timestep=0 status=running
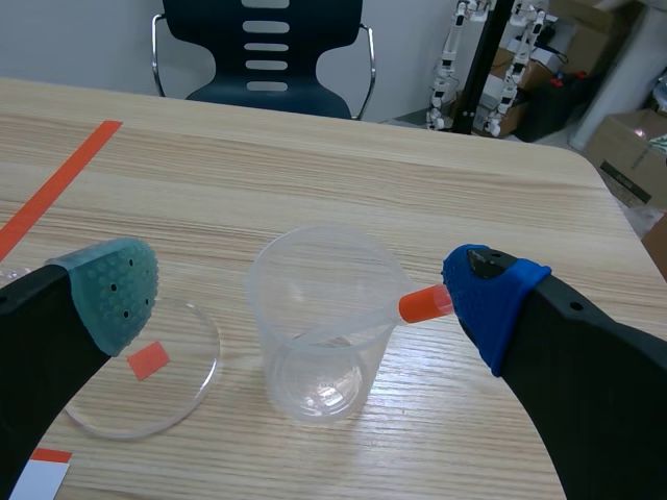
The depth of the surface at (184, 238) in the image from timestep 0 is 33.3 centimeters.
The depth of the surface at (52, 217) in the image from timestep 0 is 33.0 centimeters.
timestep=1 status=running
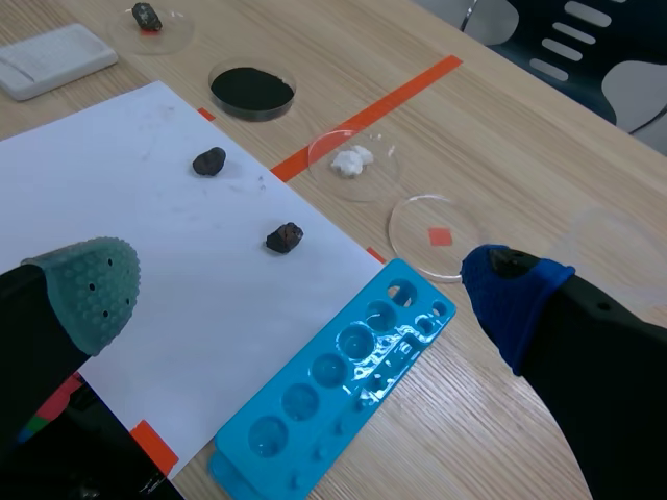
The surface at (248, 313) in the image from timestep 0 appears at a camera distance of 29.2 centimeters.
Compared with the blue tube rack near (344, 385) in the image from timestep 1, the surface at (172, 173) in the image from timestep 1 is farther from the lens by 14.0 centimeters.
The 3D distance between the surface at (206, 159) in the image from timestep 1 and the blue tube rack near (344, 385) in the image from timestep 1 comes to 23.0 centimeters.
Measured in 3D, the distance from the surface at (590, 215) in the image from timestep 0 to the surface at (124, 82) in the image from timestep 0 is 123.6 centimeters.
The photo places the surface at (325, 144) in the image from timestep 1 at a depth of 40.7 centimeters.
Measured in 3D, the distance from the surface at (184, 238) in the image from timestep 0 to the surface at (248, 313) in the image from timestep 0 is 9.3 centimeters.
